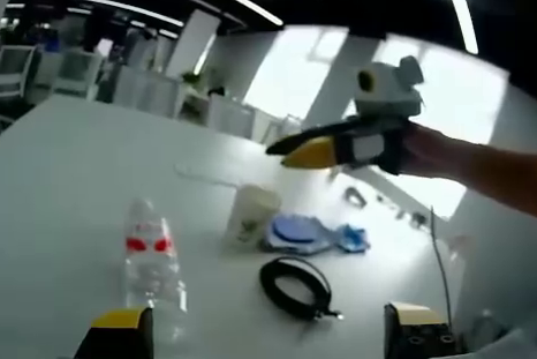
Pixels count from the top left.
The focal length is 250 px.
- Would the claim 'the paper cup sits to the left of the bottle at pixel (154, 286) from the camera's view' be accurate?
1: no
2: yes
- 1: no
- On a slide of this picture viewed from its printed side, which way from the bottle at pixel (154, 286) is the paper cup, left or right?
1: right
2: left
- 1: right
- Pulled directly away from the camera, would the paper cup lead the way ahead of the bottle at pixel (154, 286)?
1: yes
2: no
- 1: yes
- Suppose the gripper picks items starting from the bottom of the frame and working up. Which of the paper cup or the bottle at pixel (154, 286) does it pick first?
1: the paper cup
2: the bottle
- 2: the bottle
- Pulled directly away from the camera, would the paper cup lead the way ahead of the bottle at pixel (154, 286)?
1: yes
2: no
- 1: yes
